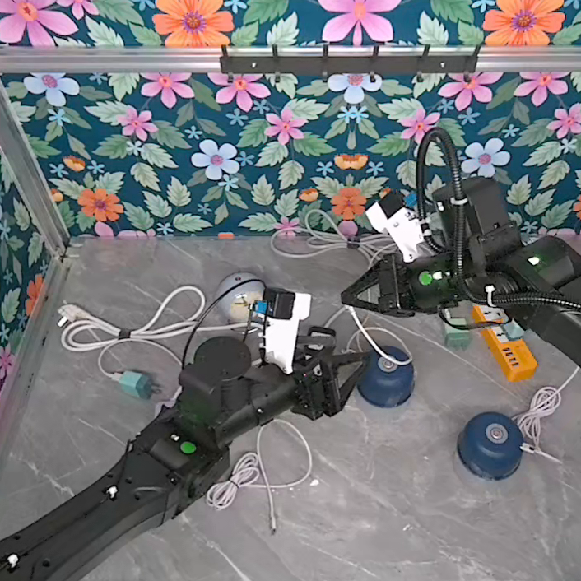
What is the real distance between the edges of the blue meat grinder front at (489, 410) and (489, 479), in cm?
9.5
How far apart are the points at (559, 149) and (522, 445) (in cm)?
57.2
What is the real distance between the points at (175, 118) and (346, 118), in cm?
29.9
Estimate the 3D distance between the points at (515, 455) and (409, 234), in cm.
36.5
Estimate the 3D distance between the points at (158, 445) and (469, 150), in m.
0.788
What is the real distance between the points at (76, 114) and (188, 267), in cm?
34.3
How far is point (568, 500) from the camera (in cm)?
89.1
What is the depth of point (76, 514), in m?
0.502
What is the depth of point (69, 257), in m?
1.249
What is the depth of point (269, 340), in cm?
66.6
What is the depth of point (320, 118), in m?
1.056
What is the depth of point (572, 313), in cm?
52.8
